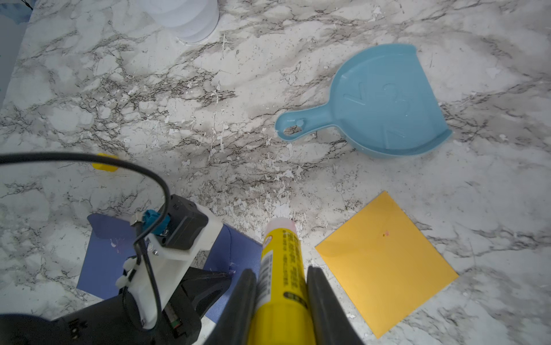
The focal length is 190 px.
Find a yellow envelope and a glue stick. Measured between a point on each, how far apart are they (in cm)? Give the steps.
Yellow envelope: at (391, 271), depth ≈ 22.2 cm
Glue stick: at (282, 325), depth ≈ 5.8 cm
Offset in the image plane ≈ 14.5 cm
Depth offset = 22.2 - 5.8 = 16.4 cm
Distance = sqrt(offset in the image plane^2 + depth offset^2) = sqrt(14.5^2 + 16.4^2) = 21.9 cm
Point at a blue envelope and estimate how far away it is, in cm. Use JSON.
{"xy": [236, 252], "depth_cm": 26.0}
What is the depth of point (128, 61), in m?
0.37
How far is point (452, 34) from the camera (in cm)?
25.6
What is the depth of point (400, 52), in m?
0.26
